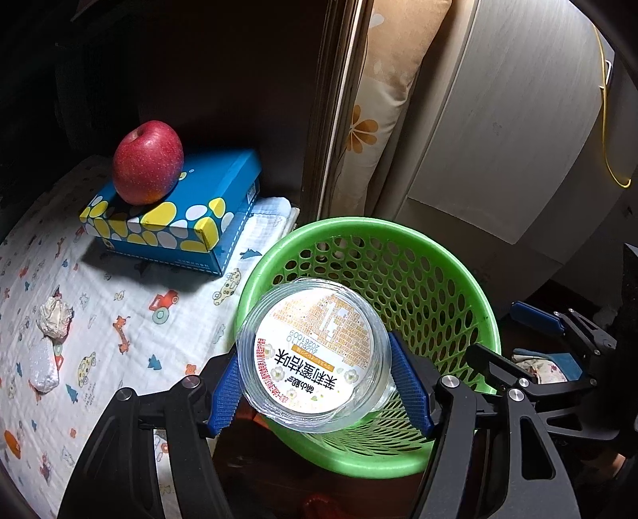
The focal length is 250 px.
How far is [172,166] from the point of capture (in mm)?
201

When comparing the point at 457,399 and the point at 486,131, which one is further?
the point at 486,131

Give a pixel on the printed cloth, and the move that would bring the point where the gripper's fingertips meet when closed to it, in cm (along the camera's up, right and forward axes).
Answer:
(120, 303), offset (-0.6, -25.0, 10.3)

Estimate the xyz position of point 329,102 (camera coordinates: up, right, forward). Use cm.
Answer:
(20.8, 1.4, 25.0)

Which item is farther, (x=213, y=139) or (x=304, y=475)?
(x=304, y=475)

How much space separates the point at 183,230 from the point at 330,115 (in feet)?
0.744

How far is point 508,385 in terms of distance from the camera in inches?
3.77

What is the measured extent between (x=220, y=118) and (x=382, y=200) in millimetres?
655

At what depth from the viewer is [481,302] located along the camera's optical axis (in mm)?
240

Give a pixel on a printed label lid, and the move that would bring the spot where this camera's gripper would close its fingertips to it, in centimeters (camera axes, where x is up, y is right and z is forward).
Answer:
(315,351), offset (0.1, -0.1, -2.9)

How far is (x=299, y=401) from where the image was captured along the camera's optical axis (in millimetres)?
92

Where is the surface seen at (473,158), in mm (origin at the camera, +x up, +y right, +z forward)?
(245, 334, 412)

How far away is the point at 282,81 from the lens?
8.54 inches

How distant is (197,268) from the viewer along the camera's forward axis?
26.3 centimetres

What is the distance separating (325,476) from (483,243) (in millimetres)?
843

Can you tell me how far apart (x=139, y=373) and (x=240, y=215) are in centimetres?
22.4

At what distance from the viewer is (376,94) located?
0.436 metres

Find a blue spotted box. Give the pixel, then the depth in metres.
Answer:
(175, 215), 0.206 metres

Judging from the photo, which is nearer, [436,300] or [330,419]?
[330,419]

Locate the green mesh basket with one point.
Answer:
(450,264)

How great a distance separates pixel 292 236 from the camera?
24.9 centimetres

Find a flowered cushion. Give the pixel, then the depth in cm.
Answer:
(379,111), 46.8 cm

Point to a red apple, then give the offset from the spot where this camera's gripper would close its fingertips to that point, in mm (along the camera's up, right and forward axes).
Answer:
(148,164), offset (137, -161, 45)
